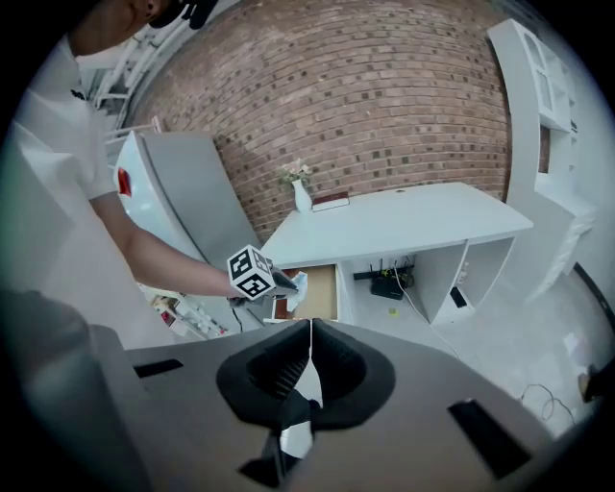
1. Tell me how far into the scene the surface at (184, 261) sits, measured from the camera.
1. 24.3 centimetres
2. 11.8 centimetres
1
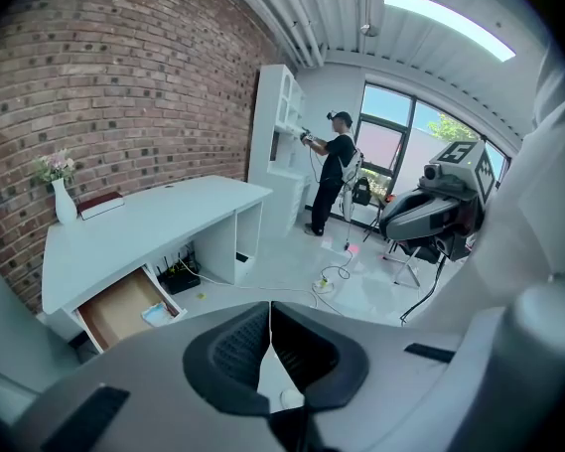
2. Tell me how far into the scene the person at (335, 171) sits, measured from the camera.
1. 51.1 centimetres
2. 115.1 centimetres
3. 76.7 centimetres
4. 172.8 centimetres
4
